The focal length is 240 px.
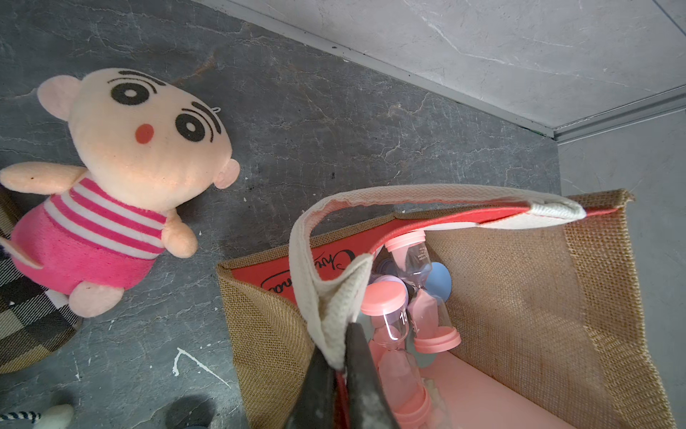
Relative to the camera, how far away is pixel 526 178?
52.7 centimetres

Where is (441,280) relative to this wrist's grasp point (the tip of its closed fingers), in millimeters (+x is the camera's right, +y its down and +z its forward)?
(106, 24, 160)

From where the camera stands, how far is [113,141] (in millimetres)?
171

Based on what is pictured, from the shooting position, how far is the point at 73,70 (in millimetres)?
235

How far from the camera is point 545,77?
0.436 metres

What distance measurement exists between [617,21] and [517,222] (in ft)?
1.394

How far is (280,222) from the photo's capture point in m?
0.300

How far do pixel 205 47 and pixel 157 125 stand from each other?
0.156 meters

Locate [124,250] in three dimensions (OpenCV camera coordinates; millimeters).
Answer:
(-174, 34, 192)

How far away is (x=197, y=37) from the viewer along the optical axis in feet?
0.925

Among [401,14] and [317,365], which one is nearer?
[317,365]

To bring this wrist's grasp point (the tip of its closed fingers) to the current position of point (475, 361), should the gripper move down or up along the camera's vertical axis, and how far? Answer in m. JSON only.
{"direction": "down", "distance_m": 0.103}

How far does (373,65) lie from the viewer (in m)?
0.385

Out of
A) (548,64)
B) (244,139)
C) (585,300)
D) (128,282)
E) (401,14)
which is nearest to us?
(585,300)

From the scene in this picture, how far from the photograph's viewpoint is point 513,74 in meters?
0.431

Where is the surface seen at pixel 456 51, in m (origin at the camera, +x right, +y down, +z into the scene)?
(0.183, -0.229, 0.382)

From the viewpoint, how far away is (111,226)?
0.185 metres

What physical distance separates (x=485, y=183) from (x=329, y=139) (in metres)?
0.327

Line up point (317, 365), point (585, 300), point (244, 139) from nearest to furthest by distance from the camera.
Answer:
point (317, 365), point (585, 300), point (244, 139)

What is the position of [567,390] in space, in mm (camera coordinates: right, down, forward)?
(173, 133, 184)

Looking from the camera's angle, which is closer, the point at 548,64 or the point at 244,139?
the point at 244,139

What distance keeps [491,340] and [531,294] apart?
71 millimetres

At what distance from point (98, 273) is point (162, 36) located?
242 mm

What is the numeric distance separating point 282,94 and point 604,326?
365mm

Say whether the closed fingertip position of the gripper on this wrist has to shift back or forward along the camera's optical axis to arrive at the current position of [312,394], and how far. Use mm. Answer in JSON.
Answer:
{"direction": "back", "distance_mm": 31}

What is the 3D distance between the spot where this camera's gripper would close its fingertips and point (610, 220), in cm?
16.6

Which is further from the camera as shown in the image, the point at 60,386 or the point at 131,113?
the point at 60,386
